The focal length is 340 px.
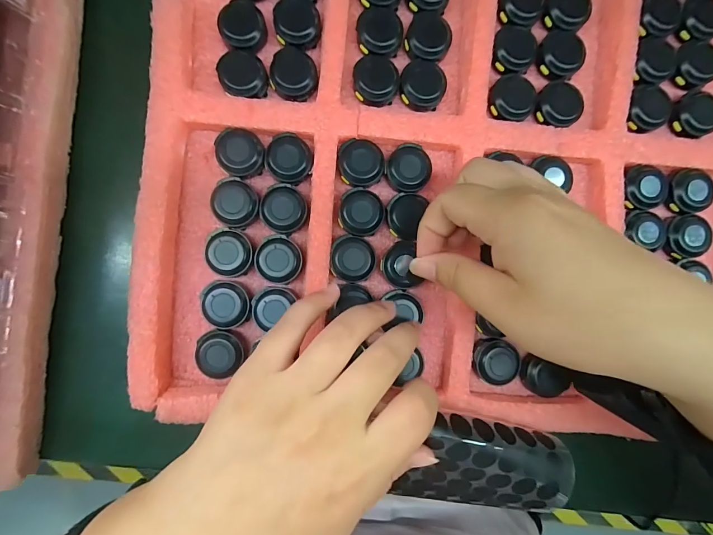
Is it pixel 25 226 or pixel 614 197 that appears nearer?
pixel 25 226

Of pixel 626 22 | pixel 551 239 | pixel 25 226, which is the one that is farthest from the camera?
pixel 626 22

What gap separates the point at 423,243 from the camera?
18.9 centimetres

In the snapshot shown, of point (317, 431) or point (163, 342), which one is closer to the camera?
point (317, 431)

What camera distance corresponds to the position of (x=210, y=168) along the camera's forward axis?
226 millimetres

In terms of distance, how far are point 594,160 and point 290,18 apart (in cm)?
22.1

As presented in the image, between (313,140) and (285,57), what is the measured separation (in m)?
0.056

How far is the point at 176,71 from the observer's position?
207mm

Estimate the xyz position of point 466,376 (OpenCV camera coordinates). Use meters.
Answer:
(0.071, 0.071, 0.221)

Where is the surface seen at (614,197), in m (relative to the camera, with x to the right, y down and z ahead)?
(0.172, -0.046, 0.228)

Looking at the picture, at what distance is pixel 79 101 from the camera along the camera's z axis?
0.229 metres

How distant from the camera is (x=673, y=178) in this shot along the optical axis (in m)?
0.232

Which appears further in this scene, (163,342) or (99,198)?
(99,198)

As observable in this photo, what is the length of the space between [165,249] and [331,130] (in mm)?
127

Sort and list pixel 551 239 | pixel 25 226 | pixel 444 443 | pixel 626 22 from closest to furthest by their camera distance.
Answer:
1. pixel 551 239
2. pixel 444 443
3. pixel 25 226
4. pixel 626 22

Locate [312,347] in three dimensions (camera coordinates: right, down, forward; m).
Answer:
(-0.020, 0.037, 0.160)

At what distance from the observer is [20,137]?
0.669 feet

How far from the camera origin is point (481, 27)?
22.3cm

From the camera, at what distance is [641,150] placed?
9.01 inches

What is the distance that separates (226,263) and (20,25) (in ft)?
0.584

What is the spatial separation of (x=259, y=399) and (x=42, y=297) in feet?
0.559

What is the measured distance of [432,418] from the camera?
0.158 metres

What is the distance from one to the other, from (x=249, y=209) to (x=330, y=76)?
99mm
